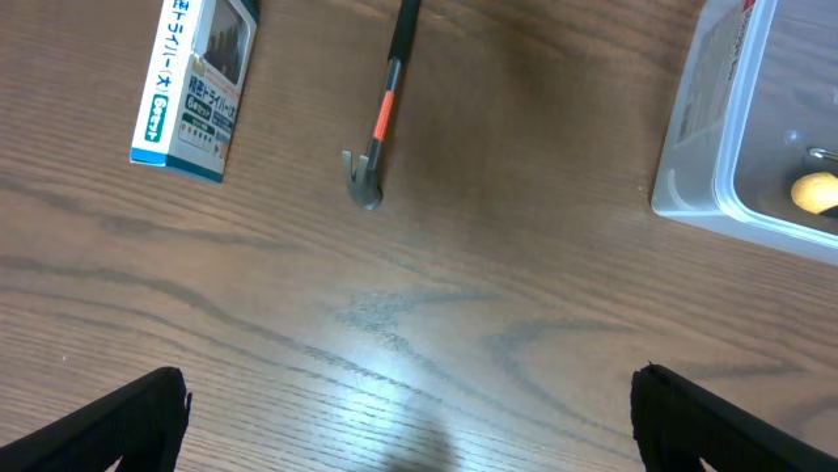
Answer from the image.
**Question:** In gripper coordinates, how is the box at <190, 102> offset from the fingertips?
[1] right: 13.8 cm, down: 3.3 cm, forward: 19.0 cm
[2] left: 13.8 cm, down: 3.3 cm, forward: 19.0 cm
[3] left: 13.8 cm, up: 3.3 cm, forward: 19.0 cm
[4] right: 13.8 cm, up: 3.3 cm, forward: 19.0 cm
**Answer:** [3]

